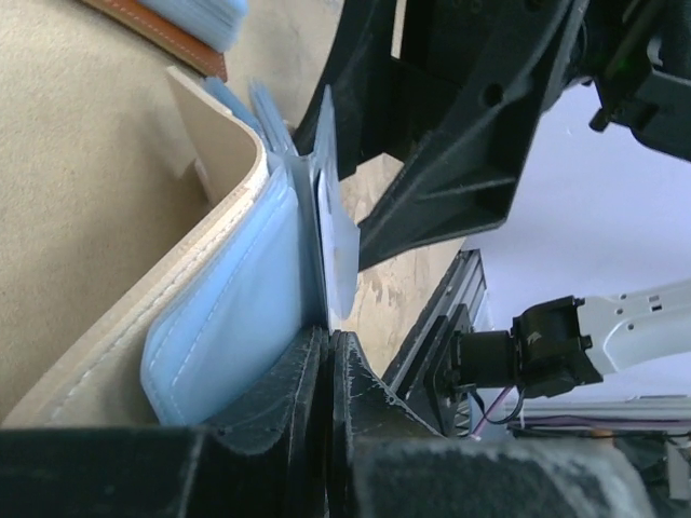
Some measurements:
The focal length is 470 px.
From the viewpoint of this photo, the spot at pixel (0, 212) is 5.1 in away.
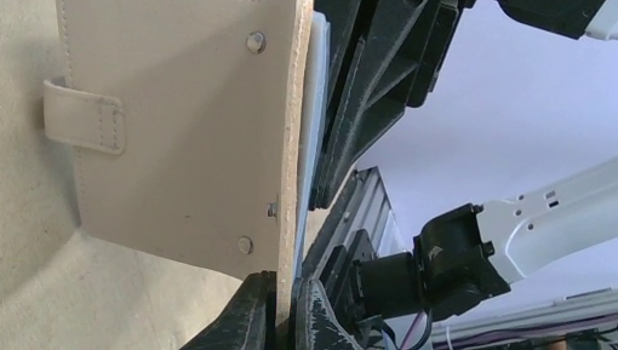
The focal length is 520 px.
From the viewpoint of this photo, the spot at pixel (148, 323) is 9.9 in away.
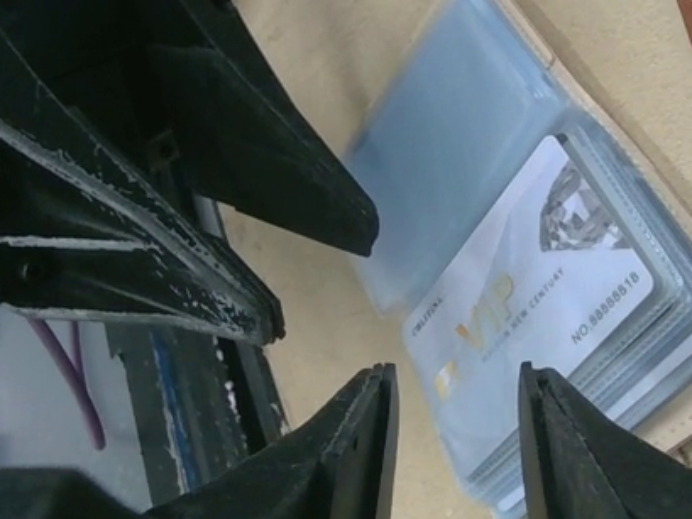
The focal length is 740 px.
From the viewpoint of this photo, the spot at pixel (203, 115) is 8.7 in away.
